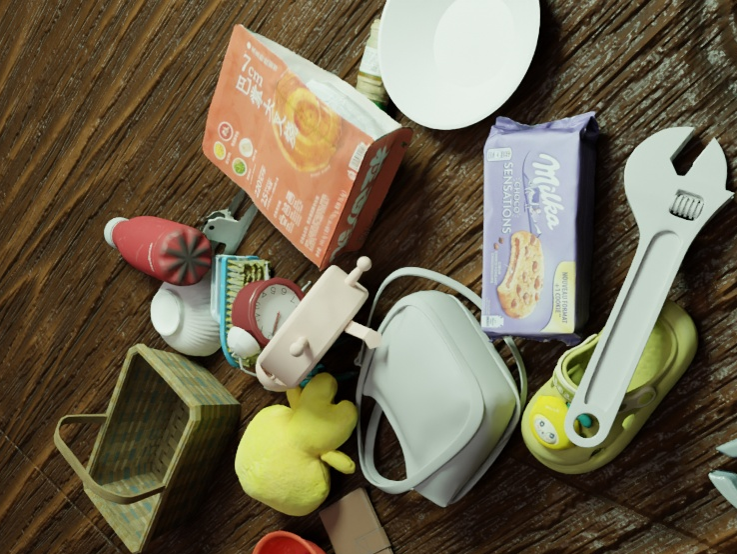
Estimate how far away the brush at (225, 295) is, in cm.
111.6
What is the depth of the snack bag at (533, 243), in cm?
83.0
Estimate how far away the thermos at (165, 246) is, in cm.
118.6
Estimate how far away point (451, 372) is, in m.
0.892
